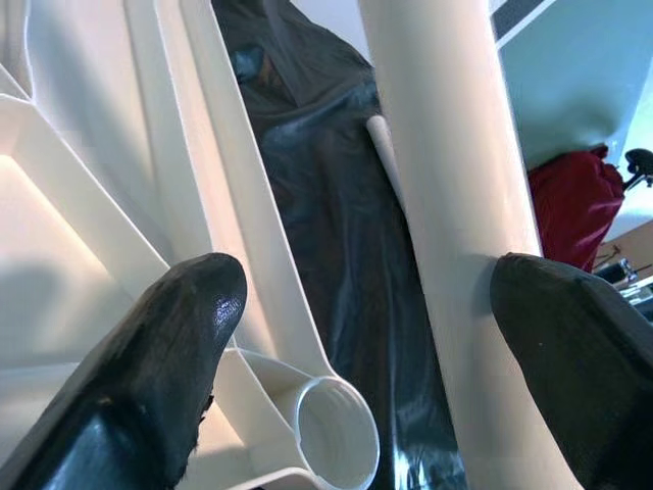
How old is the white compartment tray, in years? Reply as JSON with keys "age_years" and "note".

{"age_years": null, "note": "can't tell age from a photo"}

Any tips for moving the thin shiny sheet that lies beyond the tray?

Pinch a loose fold and lift slowly so it doesn't snag or tear.

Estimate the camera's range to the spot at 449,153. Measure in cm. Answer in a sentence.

The spot at 449,153 appears at a camera distance of 10.3 centimeters.

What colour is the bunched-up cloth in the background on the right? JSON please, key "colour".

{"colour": "dark red"}

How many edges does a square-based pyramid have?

Eight edges.

